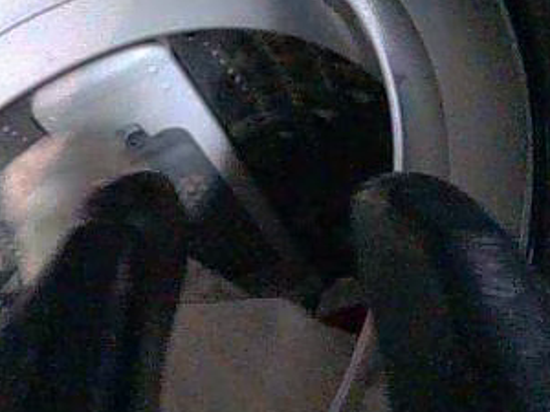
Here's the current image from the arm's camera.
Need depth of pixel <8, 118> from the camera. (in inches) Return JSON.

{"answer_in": 20.1}

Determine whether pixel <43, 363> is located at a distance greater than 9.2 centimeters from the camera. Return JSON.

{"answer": false}

